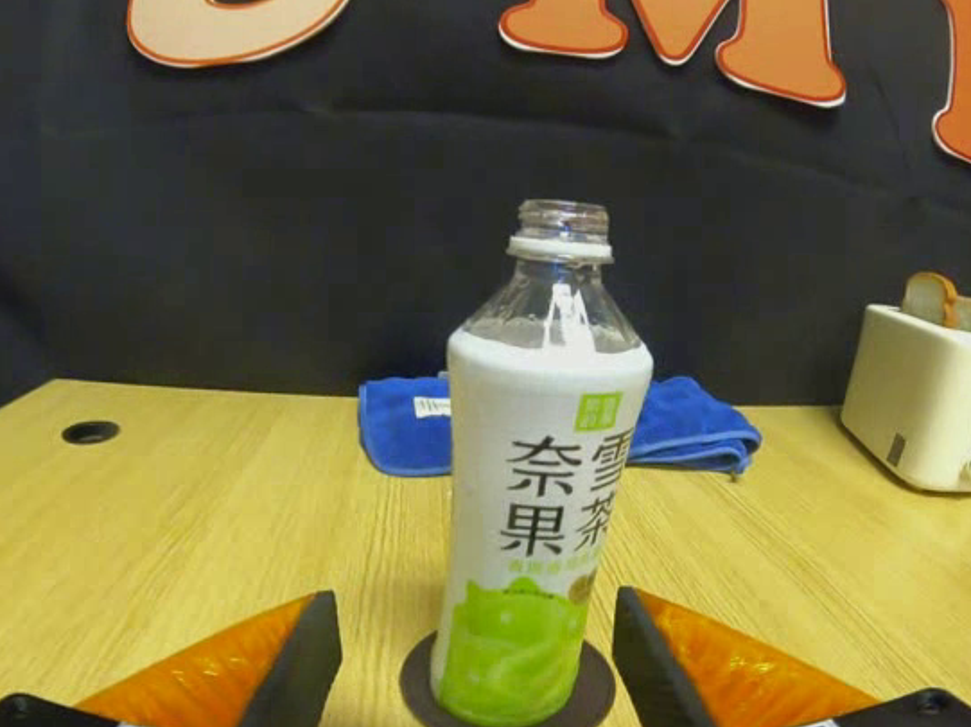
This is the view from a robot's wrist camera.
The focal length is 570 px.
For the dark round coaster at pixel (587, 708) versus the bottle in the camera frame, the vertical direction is down.
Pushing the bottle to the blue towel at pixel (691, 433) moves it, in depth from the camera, farther
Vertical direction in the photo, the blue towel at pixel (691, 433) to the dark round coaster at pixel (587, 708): down.
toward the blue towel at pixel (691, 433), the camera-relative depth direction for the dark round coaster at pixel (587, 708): farther
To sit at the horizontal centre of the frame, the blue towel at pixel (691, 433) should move left.
